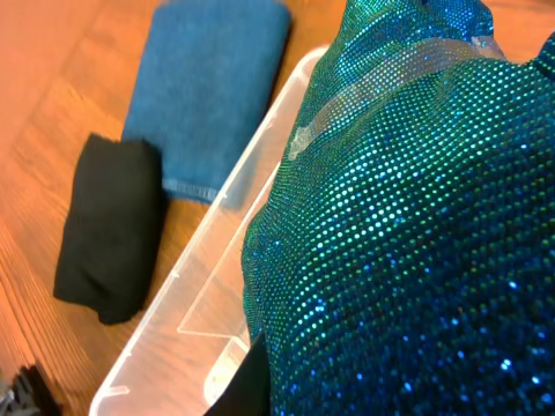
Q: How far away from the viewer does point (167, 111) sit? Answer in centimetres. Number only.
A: 52.1
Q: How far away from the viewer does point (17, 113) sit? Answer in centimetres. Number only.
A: 82.2
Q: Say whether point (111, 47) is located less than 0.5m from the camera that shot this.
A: No.
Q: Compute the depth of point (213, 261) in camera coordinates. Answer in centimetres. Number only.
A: 34.8
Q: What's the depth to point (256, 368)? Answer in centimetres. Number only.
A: 6.8
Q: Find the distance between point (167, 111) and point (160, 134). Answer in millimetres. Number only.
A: 34
